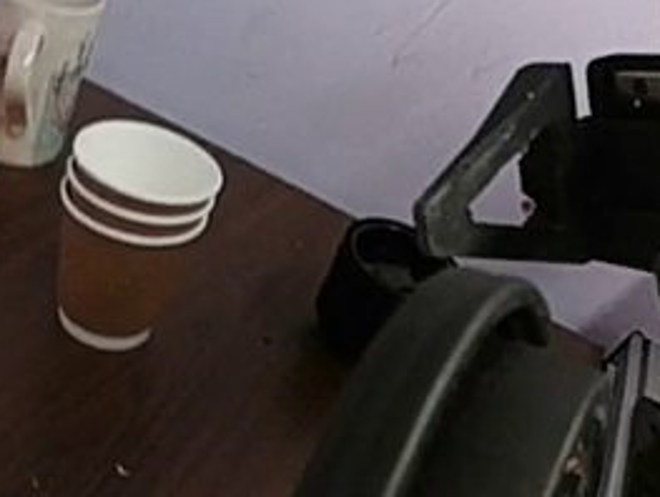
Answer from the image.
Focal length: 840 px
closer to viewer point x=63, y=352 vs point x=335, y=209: point x=63, y=352
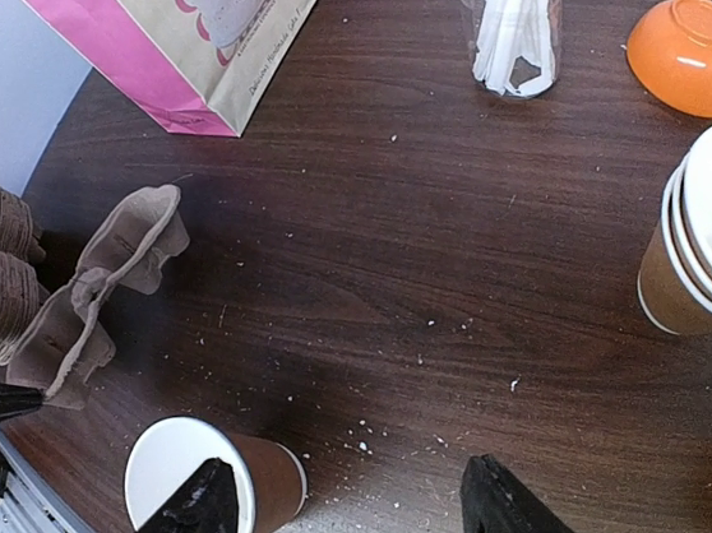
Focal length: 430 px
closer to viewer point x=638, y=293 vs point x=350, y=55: point x=638, y=293
